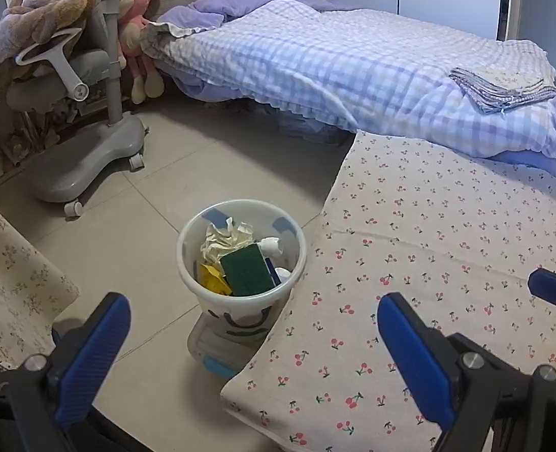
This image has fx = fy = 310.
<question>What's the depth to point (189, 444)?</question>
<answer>479 millimetres</answer>
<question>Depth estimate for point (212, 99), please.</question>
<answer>1234 millimetres</answer>
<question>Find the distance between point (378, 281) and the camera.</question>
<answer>371 millimetres</answer>
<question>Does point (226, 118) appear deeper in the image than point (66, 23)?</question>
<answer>Yes</answer>
